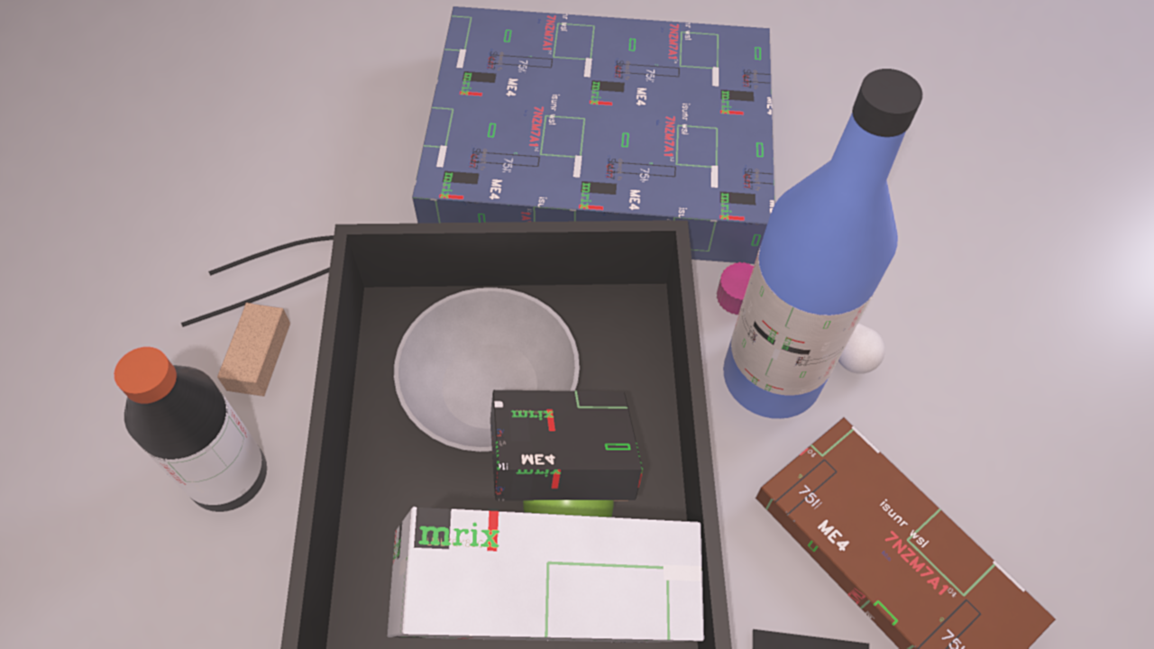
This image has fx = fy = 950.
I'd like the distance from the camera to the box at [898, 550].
approx. 25 in
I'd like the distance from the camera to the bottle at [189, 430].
approx. 22 in
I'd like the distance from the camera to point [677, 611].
approx. 20 in
